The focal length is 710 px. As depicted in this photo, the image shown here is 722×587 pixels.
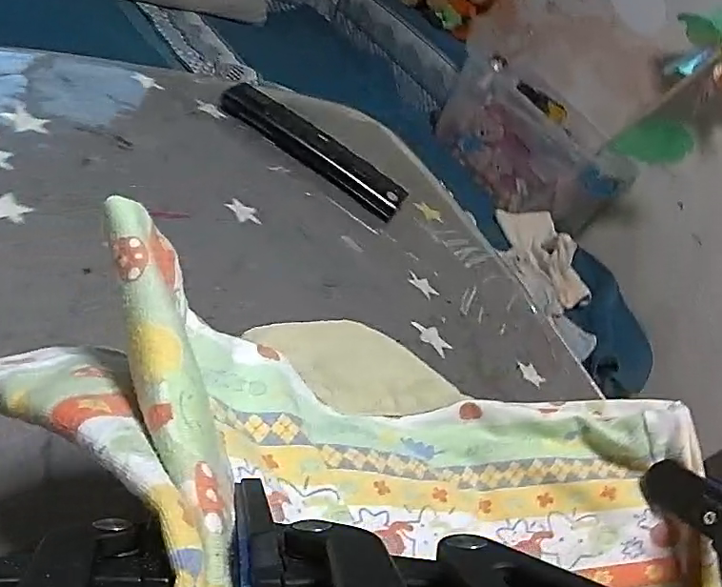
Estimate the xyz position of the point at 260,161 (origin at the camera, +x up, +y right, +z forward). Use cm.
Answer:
(9.6, -7.1, 50.6)

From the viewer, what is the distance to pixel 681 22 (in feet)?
4.451

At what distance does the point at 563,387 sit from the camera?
51.1 centimetres

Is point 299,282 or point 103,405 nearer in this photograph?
point 103,405

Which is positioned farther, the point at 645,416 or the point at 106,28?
the point at 106,28

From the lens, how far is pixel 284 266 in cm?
42.4

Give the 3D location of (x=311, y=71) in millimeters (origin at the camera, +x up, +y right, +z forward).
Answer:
(530, -104, 1642)

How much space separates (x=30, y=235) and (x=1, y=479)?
14.5 centimetres

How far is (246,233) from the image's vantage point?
429mm

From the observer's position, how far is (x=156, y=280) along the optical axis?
0.155m

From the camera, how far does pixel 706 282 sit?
147.4 cm

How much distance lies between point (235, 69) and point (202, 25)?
0.230m

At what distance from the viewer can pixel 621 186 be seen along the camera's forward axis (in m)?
1.539

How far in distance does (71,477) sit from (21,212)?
0.159m

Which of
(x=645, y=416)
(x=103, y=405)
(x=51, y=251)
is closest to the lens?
(x=103, y=405)

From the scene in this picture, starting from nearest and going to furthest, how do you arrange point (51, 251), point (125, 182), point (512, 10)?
point (51, 251) → point (125, 182) → point (512, 10)

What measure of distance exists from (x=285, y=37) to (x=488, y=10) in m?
0.593

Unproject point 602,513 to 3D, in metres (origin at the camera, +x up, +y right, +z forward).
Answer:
(-0.083, 0.098, 0.259)

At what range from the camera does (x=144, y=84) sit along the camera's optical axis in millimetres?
504

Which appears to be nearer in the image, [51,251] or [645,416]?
[645,416]

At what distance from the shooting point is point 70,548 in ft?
0.292

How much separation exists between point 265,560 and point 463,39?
1.988 metres

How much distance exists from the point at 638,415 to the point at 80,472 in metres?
0.227
